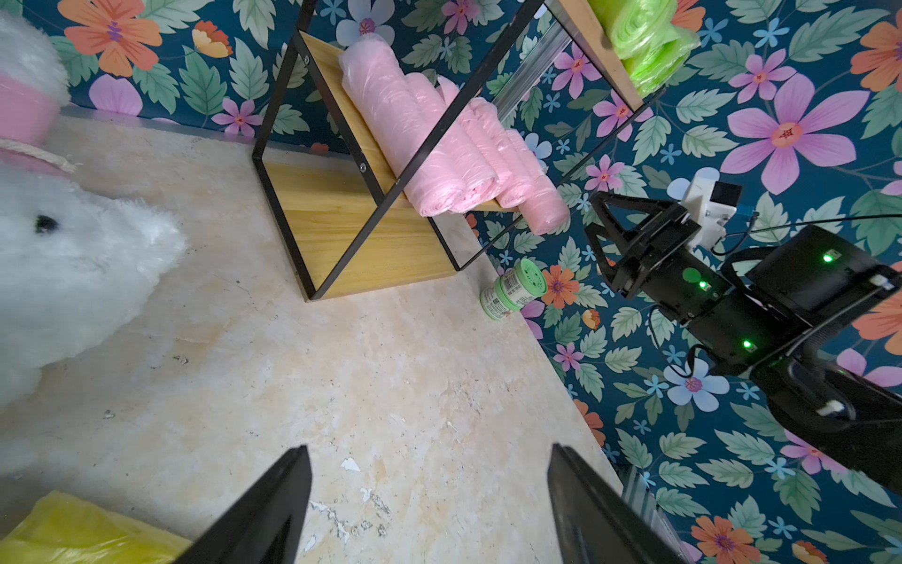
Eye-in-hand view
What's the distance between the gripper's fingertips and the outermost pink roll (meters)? 0.380m
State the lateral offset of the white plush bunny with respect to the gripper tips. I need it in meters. 0.219m left
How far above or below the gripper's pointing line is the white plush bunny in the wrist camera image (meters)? 0.015m up
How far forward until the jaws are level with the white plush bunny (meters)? 0.108m
